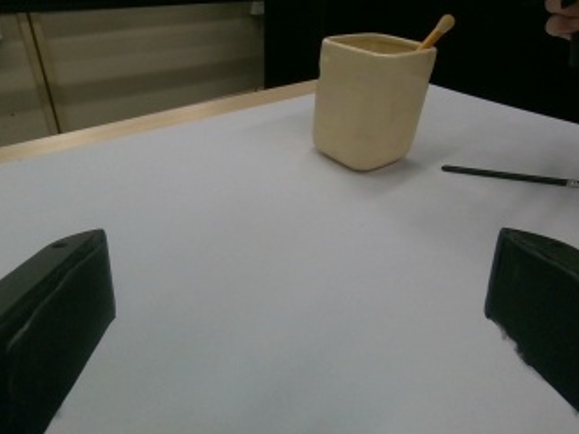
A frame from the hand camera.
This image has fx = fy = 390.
Out of the spot at [380, 201] and the spot at [464, 138], the one further from the camera is the spot at [464, 138].
Out of the spot at [29, 24] and the spot at [20, 277], the one further from the camera is the spot at [29, 24].
Out of the spot at [380, 87] and the spot at [494, 114], the one further from the camera is the spot at [494, 114].
The spot at [547, 89] is at a depth of 880 mm.
Measured point to point, the spot at [20, 277] and the spot at [380, 87] are 320 mm apart.
The segment joining the spot at [29, 24] and the spot at [464, 138] has a length of 1331 mm.
The Euclidean distance from the spot at [494, 114] to the spot at [380, 201] measures 316 mm.
